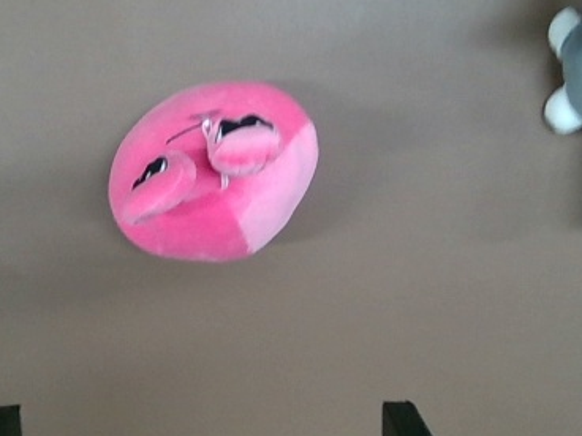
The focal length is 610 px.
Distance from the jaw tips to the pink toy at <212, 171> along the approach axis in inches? 11.7in
